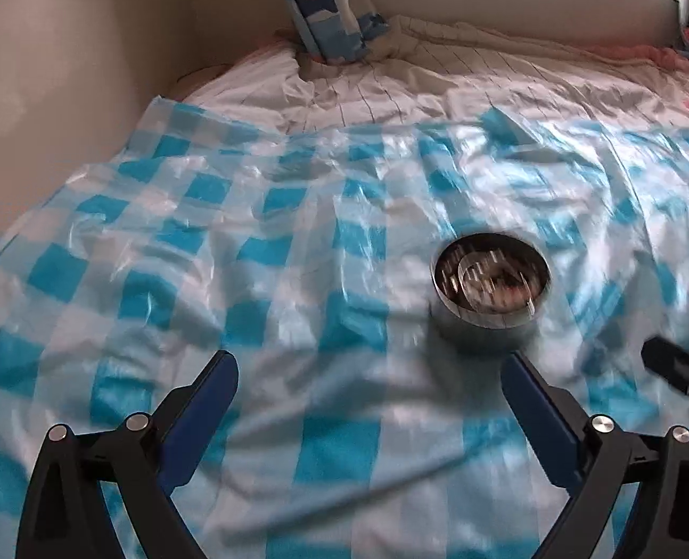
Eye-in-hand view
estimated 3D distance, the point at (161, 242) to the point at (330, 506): 30 cm
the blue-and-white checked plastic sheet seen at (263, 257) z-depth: 34 cm
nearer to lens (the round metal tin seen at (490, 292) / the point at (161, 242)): the round metal tin seen at (490, 292)
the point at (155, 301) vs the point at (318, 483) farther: the point at (155, 301)
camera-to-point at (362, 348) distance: 24 cm
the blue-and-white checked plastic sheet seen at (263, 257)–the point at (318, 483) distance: 23 cm
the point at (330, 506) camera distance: 17 cm
